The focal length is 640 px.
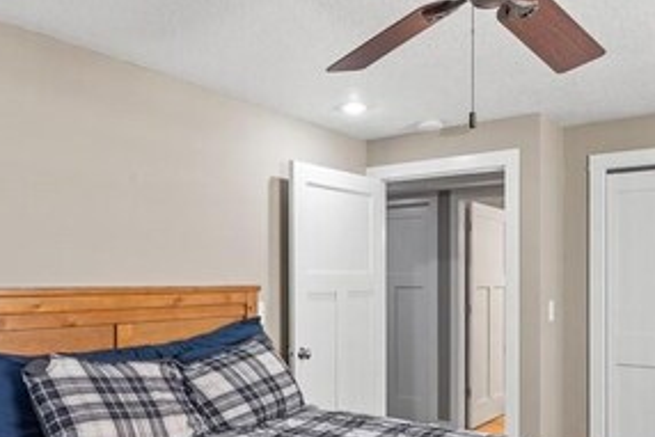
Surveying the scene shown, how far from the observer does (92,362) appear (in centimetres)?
240

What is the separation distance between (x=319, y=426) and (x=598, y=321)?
222cm

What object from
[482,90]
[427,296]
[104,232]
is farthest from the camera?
[427,296]

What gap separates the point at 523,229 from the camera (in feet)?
12.7

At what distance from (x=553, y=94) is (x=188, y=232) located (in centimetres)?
209

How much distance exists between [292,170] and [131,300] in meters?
1.24

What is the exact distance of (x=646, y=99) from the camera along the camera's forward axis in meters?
3.63

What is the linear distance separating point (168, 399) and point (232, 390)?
0.34m

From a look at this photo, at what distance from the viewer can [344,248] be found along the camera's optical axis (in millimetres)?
4045

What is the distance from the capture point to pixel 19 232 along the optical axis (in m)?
2.58

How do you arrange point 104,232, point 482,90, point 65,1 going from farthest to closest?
1. point 482,90
2. point 104,232
3. point 65,1

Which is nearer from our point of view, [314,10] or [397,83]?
[314,10]

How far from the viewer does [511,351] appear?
379 cm

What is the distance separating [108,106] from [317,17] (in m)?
1.08

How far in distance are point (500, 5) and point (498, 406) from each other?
4930 mm

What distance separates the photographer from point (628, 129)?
13.1ft

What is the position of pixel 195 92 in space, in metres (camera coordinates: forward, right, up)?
(3.42, -0.69, 0.64)

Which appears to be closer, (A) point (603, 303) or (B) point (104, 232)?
(B) point (104, 232)

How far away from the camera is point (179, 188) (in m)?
3.29

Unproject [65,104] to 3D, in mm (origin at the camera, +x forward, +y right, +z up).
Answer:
(2819, -1126, 475)

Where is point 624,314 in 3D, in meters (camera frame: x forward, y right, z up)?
(3.93, 1.86, -0.62)

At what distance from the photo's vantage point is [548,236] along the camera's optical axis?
3909mm

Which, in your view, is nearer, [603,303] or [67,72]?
[67,72]
